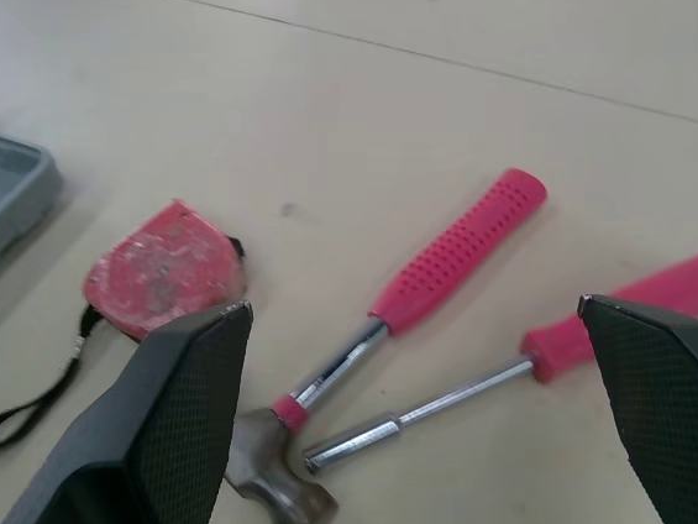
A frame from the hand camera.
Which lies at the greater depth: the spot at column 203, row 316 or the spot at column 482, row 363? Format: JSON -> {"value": "spot at column 482, row 363"}
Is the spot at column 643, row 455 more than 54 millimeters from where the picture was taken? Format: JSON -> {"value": true}
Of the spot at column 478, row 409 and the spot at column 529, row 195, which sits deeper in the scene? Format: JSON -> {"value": "spot at column 529, row 195"}
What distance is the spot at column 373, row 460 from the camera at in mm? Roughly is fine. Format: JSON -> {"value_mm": 159}
